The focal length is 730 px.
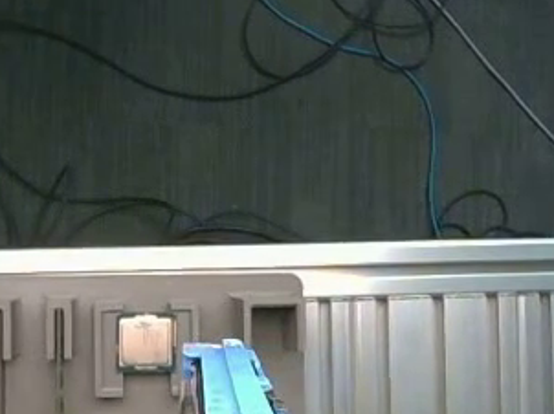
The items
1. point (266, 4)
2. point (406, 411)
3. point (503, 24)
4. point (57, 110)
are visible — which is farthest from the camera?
point (503, 24)

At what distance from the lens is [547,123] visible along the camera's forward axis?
144.4 cm

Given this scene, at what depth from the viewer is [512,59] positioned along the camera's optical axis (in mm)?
1438

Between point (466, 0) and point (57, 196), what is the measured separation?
2.771 ft

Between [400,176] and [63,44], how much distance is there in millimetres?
656

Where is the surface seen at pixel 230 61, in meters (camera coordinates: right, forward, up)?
(-0.087, 1.325, 0.263)

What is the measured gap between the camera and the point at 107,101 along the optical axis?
4.170 feet

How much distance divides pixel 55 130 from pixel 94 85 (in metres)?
0.106

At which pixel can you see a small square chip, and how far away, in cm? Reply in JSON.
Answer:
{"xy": [144, 341], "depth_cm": 44.0}

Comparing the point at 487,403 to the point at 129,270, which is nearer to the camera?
the point at 129,270

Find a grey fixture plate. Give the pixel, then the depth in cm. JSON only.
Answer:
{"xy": [33, 396], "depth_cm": 43.1}

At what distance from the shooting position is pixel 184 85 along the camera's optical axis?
4.275 ft

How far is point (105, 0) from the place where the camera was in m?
1.283

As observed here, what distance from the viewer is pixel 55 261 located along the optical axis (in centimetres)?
44.7

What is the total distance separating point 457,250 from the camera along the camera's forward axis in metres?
0.508

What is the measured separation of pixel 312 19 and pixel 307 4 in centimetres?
2.9

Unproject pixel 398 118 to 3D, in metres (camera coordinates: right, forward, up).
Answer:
(0.221, 1.383, 0.163)

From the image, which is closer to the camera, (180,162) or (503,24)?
(180,162)

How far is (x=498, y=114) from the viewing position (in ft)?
4.672
